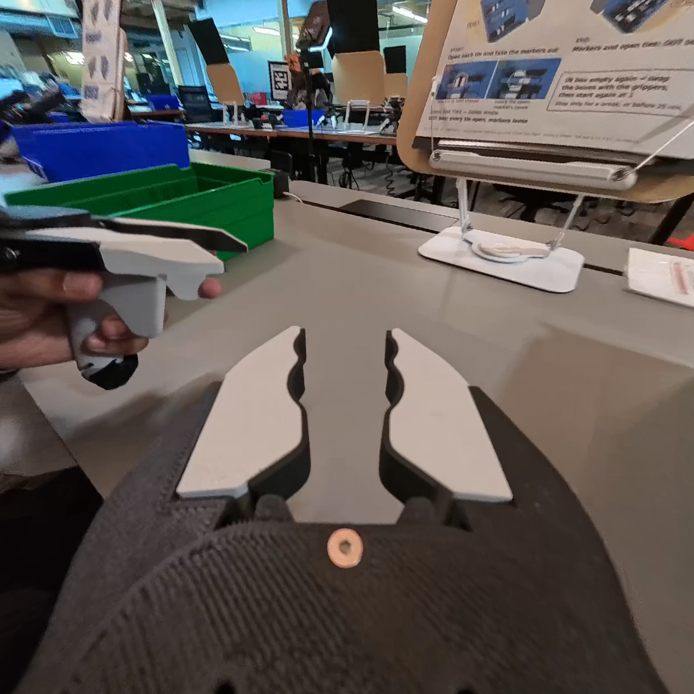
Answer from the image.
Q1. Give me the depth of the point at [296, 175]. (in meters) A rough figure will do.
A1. 2.69

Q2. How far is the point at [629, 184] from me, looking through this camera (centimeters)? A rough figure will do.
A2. 28

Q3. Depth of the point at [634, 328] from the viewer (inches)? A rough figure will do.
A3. 13

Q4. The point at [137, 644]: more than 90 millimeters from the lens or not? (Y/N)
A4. N

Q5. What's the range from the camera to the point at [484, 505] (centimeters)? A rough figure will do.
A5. 6

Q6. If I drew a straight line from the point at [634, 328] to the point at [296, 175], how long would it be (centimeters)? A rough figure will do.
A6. 294

